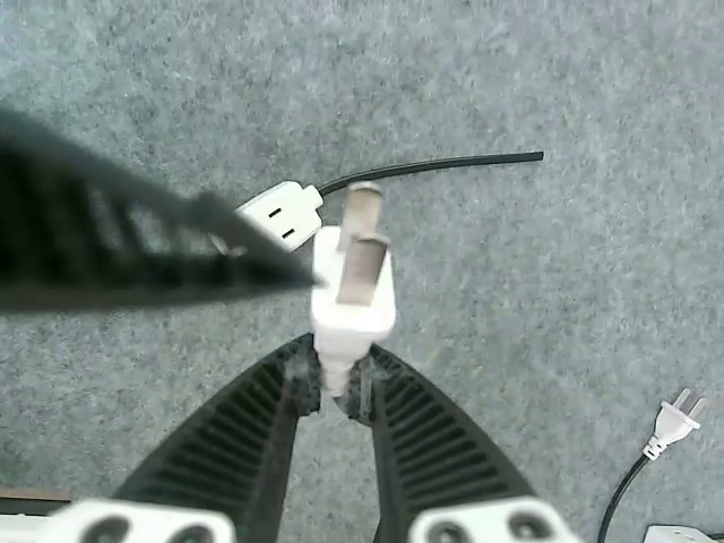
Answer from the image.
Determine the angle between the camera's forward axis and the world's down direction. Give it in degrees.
16°.

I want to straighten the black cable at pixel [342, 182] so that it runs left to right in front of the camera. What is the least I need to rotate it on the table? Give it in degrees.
9°.

